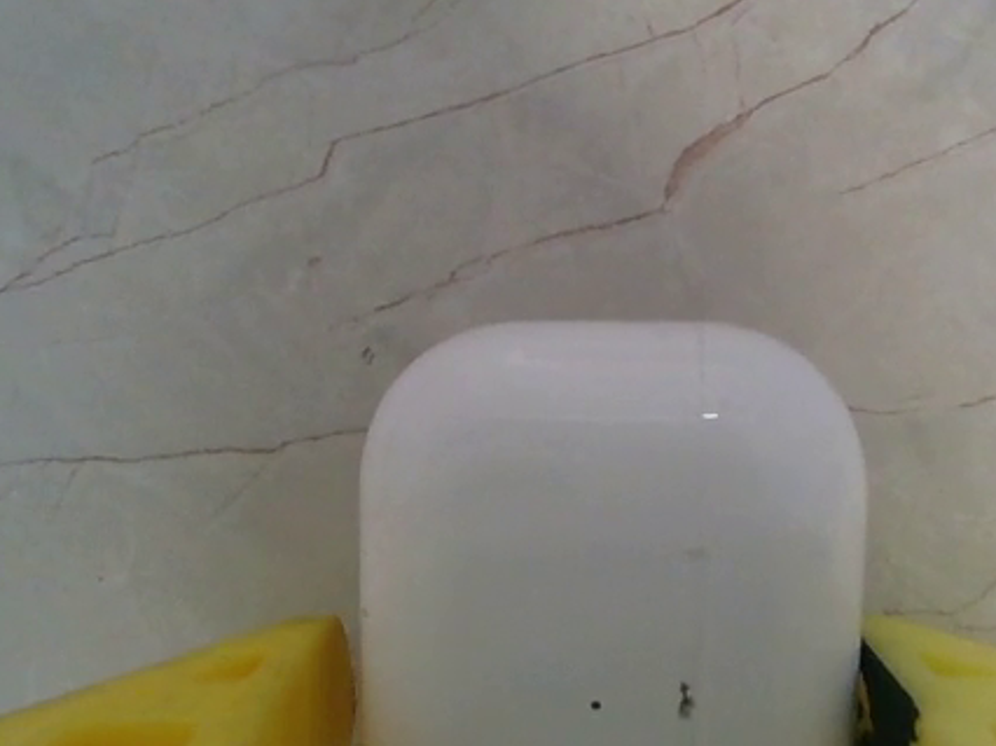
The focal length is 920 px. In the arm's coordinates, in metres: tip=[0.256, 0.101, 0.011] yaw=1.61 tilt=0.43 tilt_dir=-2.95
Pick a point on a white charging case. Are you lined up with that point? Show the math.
White charging case: at (609, 553)
Going straight down, the gripper lands at: (588, 665)
Gap right in the image ≈ 0.004 m
Gap up in the image ≈ 0.017 m
Image right, in the arm's axes = (cos(yaw), sin(yaw)) = (cos(1.61), sin(1.61)) = (-0.039, 0.999)
Image up, in the arm's axes = (-sin(yaw), cos(yaw)) = (-0.999, -0.039)
Move = gap right * image right + gap up * image up = 0.004 * (-0.039, 0.999) + 0.017 * (-0.999, -0.039) = (-0.017, 0.003) m
Target = tip + move = (0.256, 0.101) + (-0.017, 0.003) = (0.239, 0.104) m
Length of the move = sqrt((-0.017)^2 + 0.003^2) = 0.017 m
Lined up (within 0.02 m)? 0.017 < 0.02, so yes
